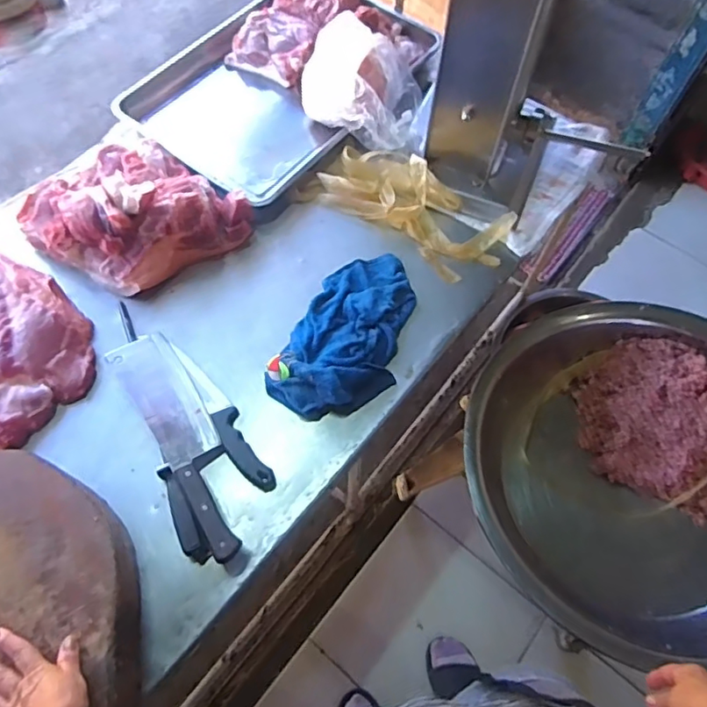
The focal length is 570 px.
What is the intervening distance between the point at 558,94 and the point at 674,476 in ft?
5.200

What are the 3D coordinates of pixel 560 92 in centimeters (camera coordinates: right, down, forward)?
(75.2, -95.1, 205.7)

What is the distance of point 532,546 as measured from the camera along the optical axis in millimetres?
994

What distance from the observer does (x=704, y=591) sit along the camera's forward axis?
956 mm

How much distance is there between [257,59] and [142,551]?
920 mm

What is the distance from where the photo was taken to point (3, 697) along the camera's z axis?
576 millimetres

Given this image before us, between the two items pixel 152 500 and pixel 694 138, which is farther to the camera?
pixel 694 138

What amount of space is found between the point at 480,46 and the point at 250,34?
524mm

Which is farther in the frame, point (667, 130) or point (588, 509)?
point (667, 130)

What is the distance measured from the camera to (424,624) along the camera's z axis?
132.1 cm

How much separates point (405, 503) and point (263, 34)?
111.1 centimetres

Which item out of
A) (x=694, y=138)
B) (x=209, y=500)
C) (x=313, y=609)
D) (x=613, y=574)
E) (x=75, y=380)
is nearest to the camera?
(x=209, y=500)

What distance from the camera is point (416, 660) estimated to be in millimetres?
1279

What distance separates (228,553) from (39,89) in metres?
2.143

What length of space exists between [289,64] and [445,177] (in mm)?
386

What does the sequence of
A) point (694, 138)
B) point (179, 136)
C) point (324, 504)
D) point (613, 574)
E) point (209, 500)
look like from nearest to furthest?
1. point (209, 500)
2. point (613, 574)
3. point (324, 504)
4. point (179, 136)
5. point (694, 138)

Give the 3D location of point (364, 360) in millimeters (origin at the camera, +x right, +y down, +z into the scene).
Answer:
(16, 10, 849)

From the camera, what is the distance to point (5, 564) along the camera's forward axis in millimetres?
653

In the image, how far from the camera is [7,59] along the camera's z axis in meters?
2.092

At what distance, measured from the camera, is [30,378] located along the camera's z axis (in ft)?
2.683

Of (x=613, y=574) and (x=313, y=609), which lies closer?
(x=613, y=574)

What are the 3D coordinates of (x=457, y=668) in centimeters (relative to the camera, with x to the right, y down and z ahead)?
(22.7, 68.9, 125.2)

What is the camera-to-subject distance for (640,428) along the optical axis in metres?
1.027
